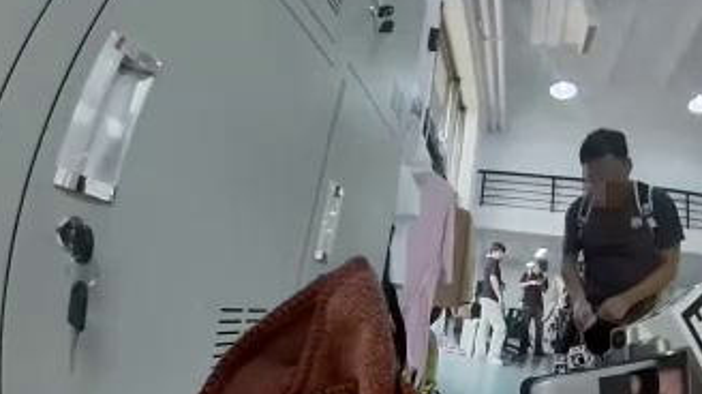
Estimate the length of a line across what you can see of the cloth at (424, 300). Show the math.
Actual span ~ 89.8 cm
Endpoints: (416, 373), (438, 177)
Span in pixels = sqrt((438 - 416)**2 + (373 - 177)**2) = 197 px
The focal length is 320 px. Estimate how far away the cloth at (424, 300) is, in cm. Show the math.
Depth = focal length * actual span / span in pixels = 320 * 89.8 / 197 = 145.9 cm
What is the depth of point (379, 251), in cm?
62.0
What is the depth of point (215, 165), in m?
0.26
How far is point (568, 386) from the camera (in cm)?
19.4
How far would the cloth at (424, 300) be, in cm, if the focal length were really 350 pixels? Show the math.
Depth = focal length * actual span / span in pixels = 350 * 89.8 / 197 = 159.5 cm
